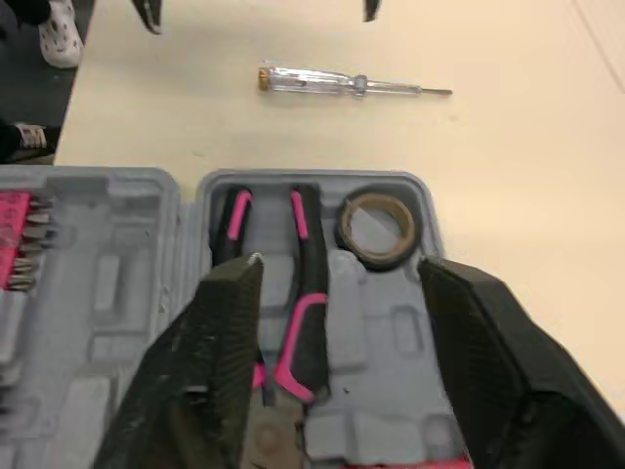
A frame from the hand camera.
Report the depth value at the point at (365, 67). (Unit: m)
around 0.263 m

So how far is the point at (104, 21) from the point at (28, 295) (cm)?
around 19.4 cm

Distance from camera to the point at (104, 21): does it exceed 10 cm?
yes

